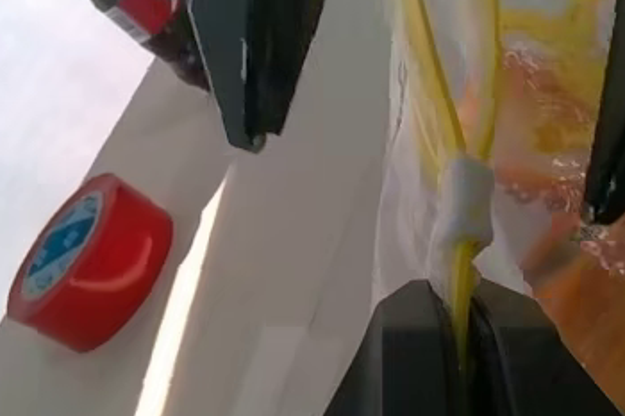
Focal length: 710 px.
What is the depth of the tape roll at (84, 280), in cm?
44.5
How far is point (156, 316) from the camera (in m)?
0.42
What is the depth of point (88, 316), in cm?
43.2
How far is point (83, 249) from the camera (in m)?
0.43
